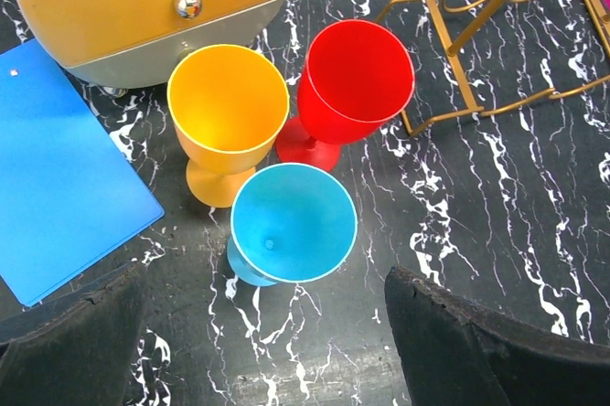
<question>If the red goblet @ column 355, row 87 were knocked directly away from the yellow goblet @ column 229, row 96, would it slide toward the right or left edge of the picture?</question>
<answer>right</answer>
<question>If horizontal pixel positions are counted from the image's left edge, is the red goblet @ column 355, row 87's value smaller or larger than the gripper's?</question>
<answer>larger</answer>
